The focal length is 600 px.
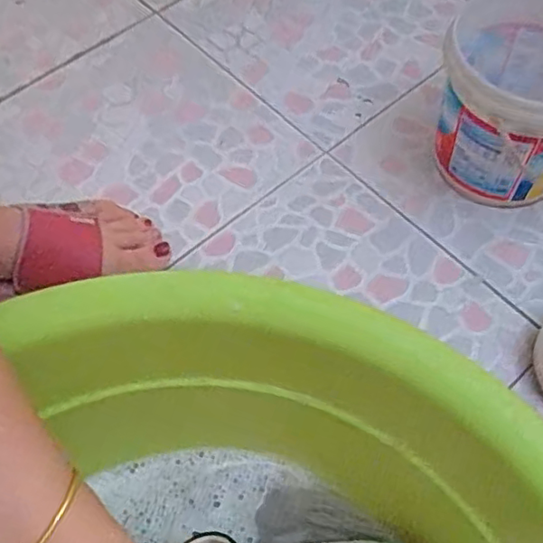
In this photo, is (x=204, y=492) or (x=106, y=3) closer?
(x=204, y=492)

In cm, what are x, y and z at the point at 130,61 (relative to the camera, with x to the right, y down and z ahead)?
(-15.6, -23.2, 70.2)

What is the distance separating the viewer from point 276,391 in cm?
36.7

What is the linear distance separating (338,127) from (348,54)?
0.097m

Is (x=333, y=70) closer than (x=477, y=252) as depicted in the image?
No

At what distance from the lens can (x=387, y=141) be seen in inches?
24.80

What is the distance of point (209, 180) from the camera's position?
2.027 feet

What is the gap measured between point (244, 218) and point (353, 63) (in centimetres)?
22.8

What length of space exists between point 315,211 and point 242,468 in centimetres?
26.5

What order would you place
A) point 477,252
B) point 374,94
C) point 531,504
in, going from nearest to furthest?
point 531,504 → point 477,252 → point 374,94

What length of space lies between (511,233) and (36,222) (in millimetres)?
432

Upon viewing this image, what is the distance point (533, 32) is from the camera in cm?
55.1

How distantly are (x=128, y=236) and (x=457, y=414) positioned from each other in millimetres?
353

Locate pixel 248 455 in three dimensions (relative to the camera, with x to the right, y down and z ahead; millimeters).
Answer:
(-17, 136, 437)

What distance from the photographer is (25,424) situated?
0.933ft

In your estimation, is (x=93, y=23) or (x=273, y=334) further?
(x=93, y=23)

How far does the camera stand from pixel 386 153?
2.039 feet

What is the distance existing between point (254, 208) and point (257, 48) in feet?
0.705

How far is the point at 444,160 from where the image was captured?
22.52 inches

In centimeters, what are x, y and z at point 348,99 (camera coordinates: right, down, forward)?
(8.3, -18.3, 65.7)

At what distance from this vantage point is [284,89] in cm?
67.4

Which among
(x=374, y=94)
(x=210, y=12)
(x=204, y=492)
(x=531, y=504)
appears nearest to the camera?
(x=531, y=504)

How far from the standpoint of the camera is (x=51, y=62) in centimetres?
71.2
